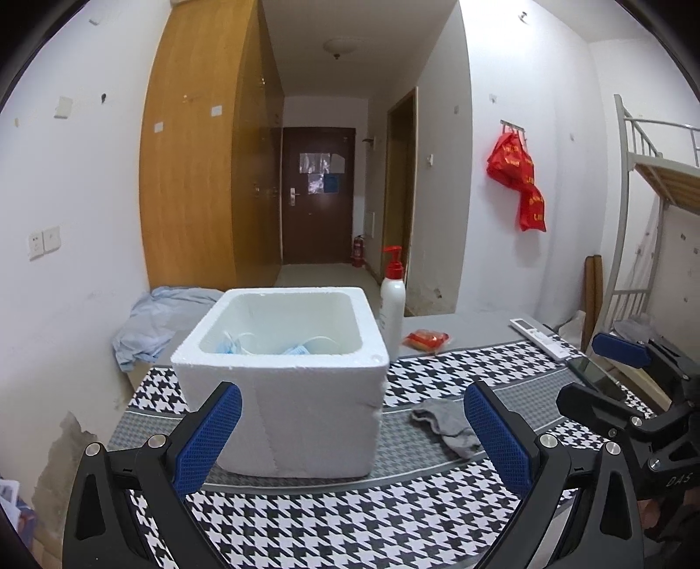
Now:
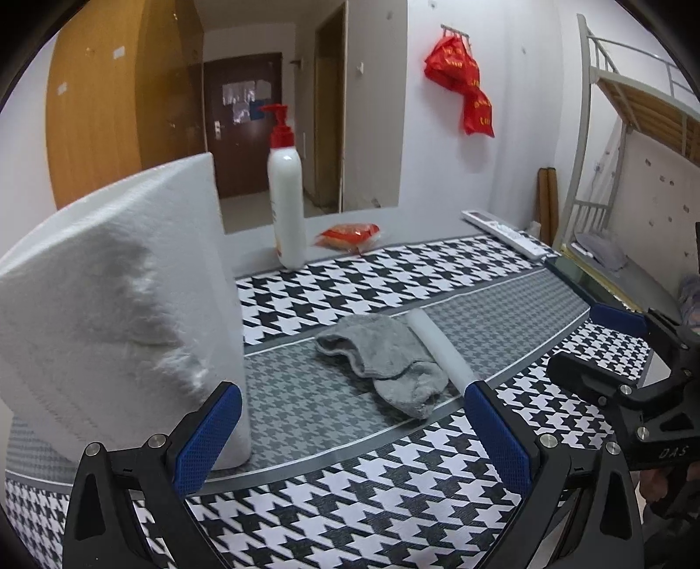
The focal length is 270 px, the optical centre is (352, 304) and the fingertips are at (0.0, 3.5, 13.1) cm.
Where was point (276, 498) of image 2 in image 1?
[384, 493]
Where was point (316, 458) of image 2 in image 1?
[408, 474]
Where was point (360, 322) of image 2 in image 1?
[437, 403]
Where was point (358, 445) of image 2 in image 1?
[431, 469]
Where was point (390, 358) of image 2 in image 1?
[452, 425]
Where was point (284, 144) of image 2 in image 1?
[396, 277]
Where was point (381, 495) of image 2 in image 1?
[442, 495]
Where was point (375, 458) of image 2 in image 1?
[440, 476]
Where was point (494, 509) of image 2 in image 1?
[502, 510]
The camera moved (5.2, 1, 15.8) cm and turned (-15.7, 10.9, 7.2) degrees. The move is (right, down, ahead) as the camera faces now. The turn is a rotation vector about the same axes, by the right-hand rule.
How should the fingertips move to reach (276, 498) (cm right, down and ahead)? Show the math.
Same point in image 1: (384, 493)
Lens distortion: too large to triangulate
Estimated depth ≈ 12.8 cm
Right of the camera ≈ -4.6 cm
Down from the camera ≈ 11.8 cm
From the fingertips = (right, down, depth) - fingertips = (-4.6, 11.8, 12.8) - (0.0, 3.5, 13.1) = (-4.6, 8.3, -0.3) cm
Between the fingers? no
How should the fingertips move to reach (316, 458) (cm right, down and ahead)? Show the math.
Same point in image 1: (408, 474)
Lens distortion: too large to triangulate
Estimated depth ≈ 15.2 cm
Right of the camera ≈ -2.3 cm
Down from the camera ≈ 9.9 cm
From the fingertips = (right, down, depth) - fingertips = (-2.3, 9.9, 15.2) - (0.0, 3.5, 13.1) = (-2.3, 6.4, 2.1) cm
Between the fingers? no
